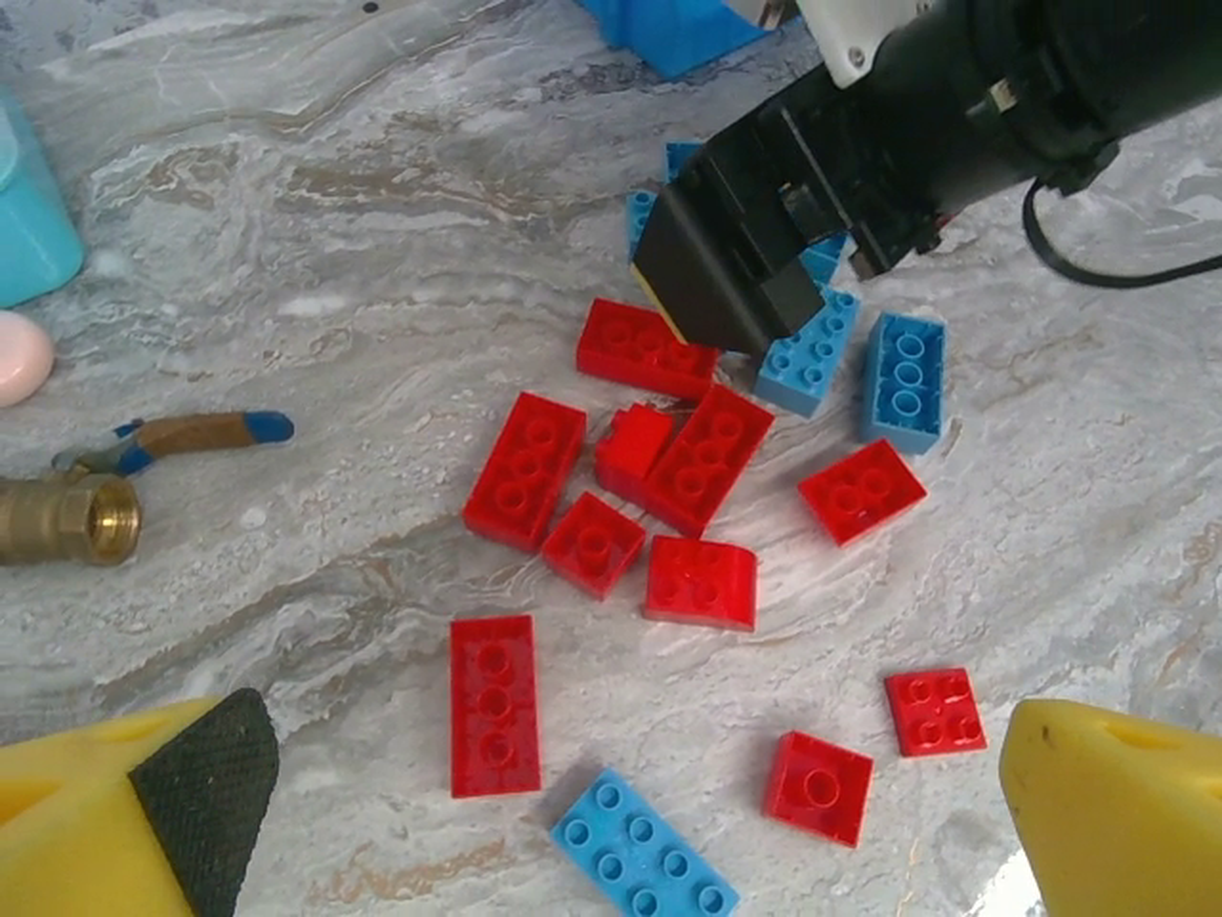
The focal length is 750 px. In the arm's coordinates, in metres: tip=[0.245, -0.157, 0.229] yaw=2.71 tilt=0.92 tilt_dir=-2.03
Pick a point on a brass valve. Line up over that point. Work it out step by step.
Brass valve: at (58, 518)
Going straight down, the gripper lands at: (614, 808)
Gap right in the image ≈ -0.220 m
Gap up in the image ≈ 0.101 m
Image right, in the arm's axes = (cos(yaw), sin(yaw)) = (cos(2.71), sin(2.71)) = (-0.908, 0.418)
Image up, in the arm's axes = (-sin(yaw), cos(yaw)) = (-0.418, -0.908)
Move = gap right × image right + gap up × image up = -0.220 × (-0.908, 0.418) + 0.101 × (-0.418, -0.908) = (0.158, -0.184) m
New position = tip + move = (0.245, -0.157) + (0.158, -0.184) = (0.403, -0.341) m
Distance to move = √(0.158² + (-0.184)²) = 0.243 m
Already lined up (within 0.02 m)? 0.243 ≥ 0.02, so no
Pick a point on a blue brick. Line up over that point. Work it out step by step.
Blue brick: at (640, 849)
Going straight down, the gripper lands at: (614, 808)
Gap right in the image ≈ 0.009 m
Gap up in the image ≈ -0.014 m
Image right, in the arm's axes = (cos(yaw), sin(yaw)) = (cos(2.71), sin(2.71)) = (-0.908, 0.418)
Image up, in the arm's axes = (-sin(yaw), cos(yaw)) = (-0.418, -0.908)
Move = gap right × image right + gap up × image up = 0.009 × (-0.908, 0.418) + (-0.014) × (-0.418, -0.908) = (-0.002, 0.016) m
New position = tip + move = (0.245, -0.157) + (-0.002, 0.016) = (0.243, -0.141) m
Distance to move = √((-0.002)² + 0.016²) = 0.016 m
Already lined up (within 0.02 m)? 0.016 < 0.02, so yes
